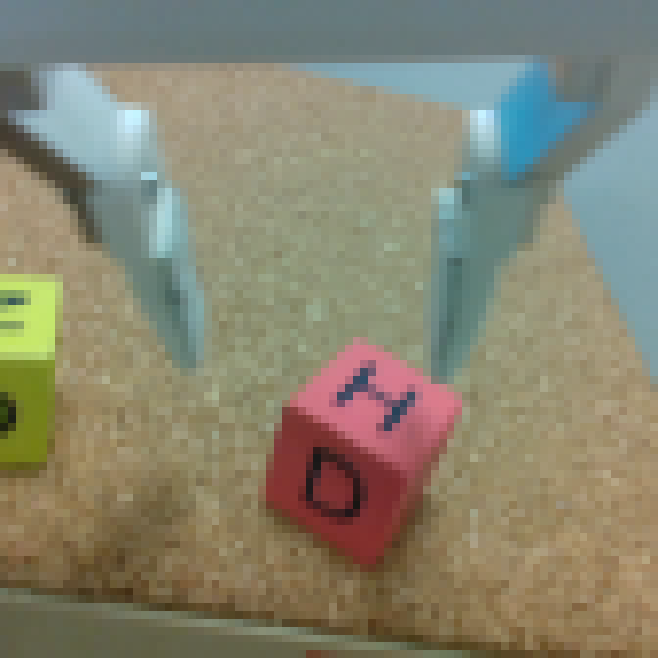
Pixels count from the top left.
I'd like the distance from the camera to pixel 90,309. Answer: roughly 26.4 cm
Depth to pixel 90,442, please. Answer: roughly 22.0 cm
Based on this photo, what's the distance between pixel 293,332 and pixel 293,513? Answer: roughly 7.8 cm
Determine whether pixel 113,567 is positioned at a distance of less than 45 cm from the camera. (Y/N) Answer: Y
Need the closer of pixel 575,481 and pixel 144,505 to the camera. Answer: pixel 144,505
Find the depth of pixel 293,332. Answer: roughly 27.5 cm
